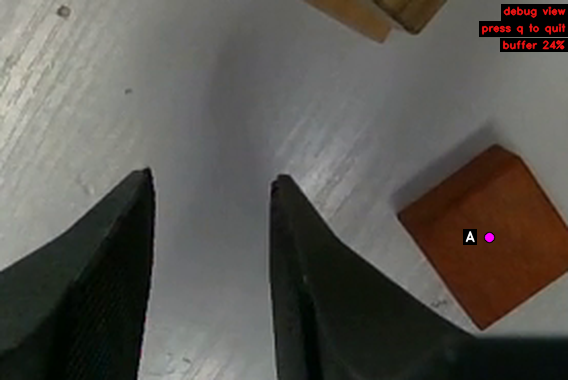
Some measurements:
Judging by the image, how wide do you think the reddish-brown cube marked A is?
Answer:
0.03 meters
